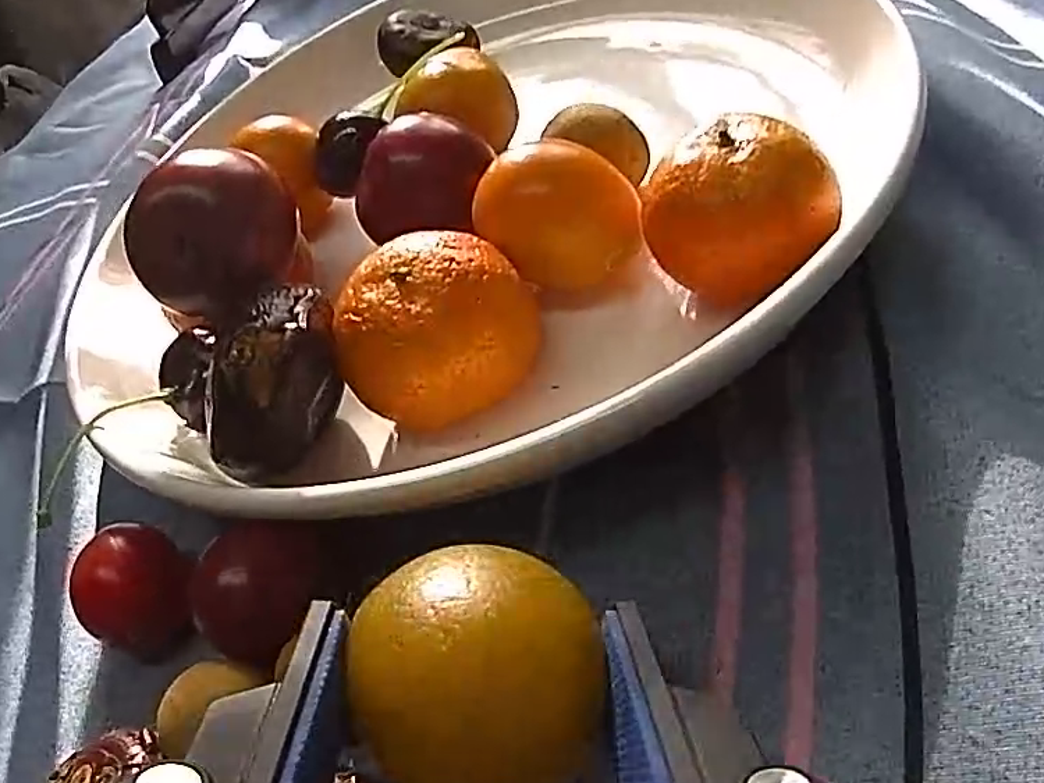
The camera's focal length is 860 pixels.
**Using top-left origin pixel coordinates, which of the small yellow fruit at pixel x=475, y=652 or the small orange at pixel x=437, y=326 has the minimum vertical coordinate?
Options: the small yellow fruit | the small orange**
the small orange

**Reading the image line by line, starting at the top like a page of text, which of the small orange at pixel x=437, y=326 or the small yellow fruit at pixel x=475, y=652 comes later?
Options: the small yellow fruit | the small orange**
the small yellow fruit

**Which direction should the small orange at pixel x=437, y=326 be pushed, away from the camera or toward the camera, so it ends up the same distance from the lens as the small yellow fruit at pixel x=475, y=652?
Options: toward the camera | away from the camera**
toward the camera

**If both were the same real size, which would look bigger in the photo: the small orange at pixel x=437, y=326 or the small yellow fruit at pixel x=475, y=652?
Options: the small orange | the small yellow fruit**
the small yellow fruit

